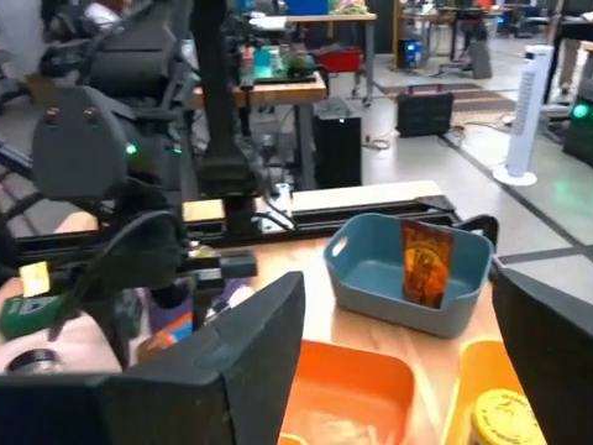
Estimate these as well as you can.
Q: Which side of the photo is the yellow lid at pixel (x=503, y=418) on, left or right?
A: right
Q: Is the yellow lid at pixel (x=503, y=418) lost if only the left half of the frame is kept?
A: yes
